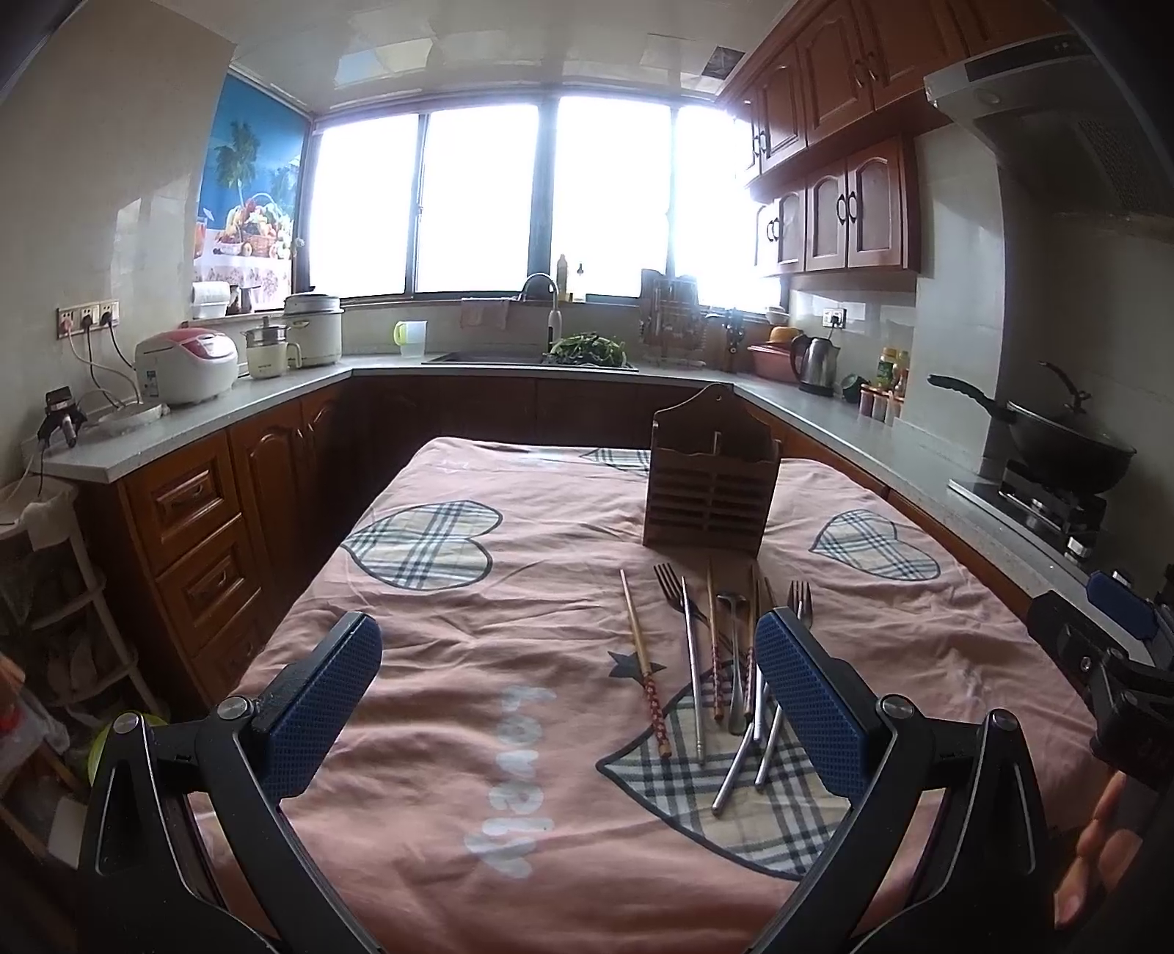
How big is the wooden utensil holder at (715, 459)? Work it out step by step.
Real size ≈ 19.4 cm
Opposite edges: (705, 548), (722, 384)
Size in pixels = √((722 − 705)² + (548 − 384)²) = 165 px
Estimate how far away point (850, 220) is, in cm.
105.8
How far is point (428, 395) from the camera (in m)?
1.577
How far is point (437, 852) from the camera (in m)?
0.172
